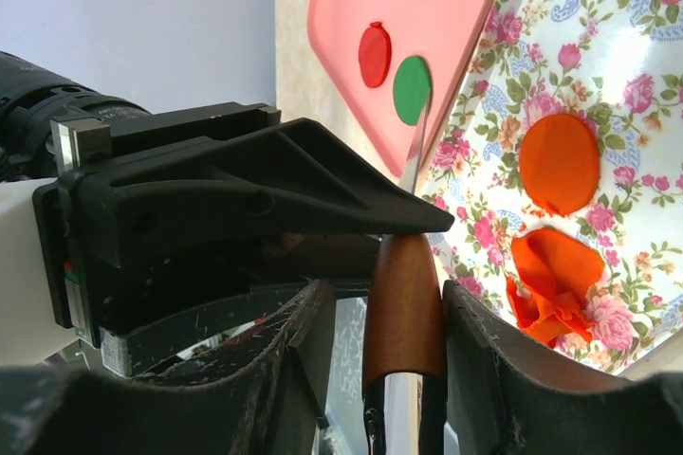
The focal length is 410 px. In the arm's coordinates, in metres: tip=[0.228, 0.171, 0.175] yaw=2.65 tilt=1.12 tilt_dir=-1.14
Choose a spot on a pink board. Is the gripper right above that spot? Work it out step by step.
Pink board: at (441, 38)
Where the gripper would land: (633, 224)
Error right in the image ≈ -0.180 m
Error up in the image ≈ 0.119 m
Image right, in the arm's axes = (cos(yaw), sin(yaw)) = (cos(2.65), sin(2.65)) = (-0.882, 0.472)
Image up, in the arm's axes = (-sin(yaw), cos(yaw)) = (-0.472, -0.882)
Move = error right × image right + error up × image up = -0.180 × (-0.882, 0.472) + 0.119 × (-0.472, -0.882) = (0.103, -0.190) m
New position = tip + move = (0.228, 0.171) + (0.103, -0.190) = (0.331, -0.019) m
Distance to move = √(0.103² + (-0.190)²) = 0.216 m
Lined up (within 0.02 m)? 0.216 ≥ 0.02, so no
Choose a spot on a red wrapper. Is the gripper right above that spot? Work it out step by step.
Red wrapper: at (374, 54)
Where the gripper would land: (633, 224)
Error right in the image ≈ -0.290 m
Error up in the image ≈ 0.117 m
Image right, in the arm's axes = (cos(yaw), sin(yaw)) = (cos(2.65), sin(2.65)) = (-0.882, 0.472)
Image up, in the arm's axes = (-sin(yaw), cos(yaw)) = (-0.472, -0.882)
Move = error right × image right + error up × image up = -0.290 × (-0.882, 0.472) + 0.117 × (-0.472, -0.882) = (0.201, -0.240) m
New position = tip + move = (0.228, 0.171) + (0.201, -0.240) = (0.429, -0.069) m
Distance to move = √(0.201² + (-0.240)²) = 0.313 m
Lined up (within 0.02 m)? 0.313 ≥ 0.02, so no
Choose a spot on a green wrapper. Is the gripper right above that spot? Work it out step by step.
Green wrapper: at (411, 88)
Where the gripper would land: (633, 224)
Error right in the image ≈ -0.223 m
Error up in the image ≈ 0.080 m
Image right, in the arm's axes = (cos(yaw), sin(yaw)) = (cos(2.65), sin(2.65)) = (-0.882, 0.472)
Image up, in the arm's axes = (-sin(yaw), cos(yaw)) = (-0.472, -0.882)
Move = error right × image right + error up × image up = -0.223 × (-0.882, 0.472) + 0.080 × (-0.472, -0.882) = (0.159, -0.176) m
New position = tip + move = (0.228, 0.171) + (0.159, -0.176) = (0.387, -0.005) m
Distance to move = √(0.159² + (-0.176)²) = 0.237 m
Lined up (within 0.02 m)? 0.237 ≥ 0.02, so no
